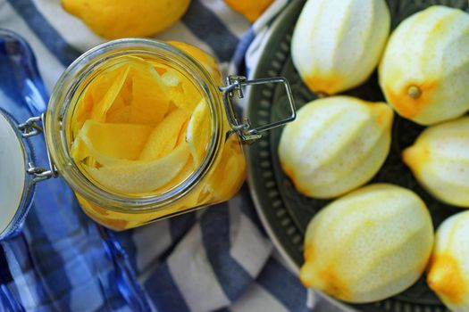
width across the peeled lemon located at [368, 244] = 68 mm.
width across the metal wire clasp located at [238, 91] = 35 mm.
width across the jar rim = 94 mm.
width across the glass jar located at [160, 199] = 99 mm.
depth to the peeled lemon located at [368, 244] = 521 mm.
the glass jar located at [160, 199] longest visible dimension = 146 mm.
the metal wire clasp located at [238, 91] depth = 486 mm.
